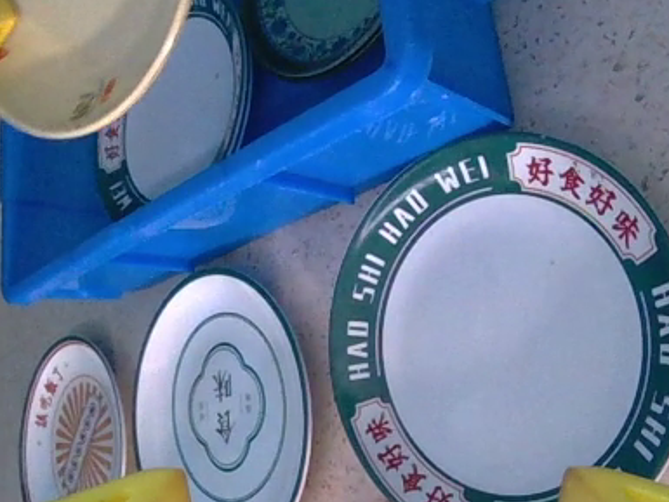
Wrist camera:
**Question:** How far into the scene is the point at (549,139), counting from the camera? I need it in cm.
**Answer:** Looks like 27.6 centimeters.

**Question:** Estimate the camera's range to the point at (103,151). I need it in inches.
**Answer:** 20.9 inches.

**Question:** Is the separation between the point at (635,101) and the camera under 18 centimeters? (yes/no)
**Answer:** no

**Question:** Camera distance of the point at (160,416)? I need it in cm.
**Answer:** 47.7 centimeters or so.

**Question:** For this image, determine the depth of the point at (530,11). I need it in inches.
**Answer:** Maybe 12.2 inches.

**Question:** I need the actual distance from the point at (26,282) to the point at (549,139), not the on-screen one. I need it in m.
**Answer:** It comes to 0.334 meters.

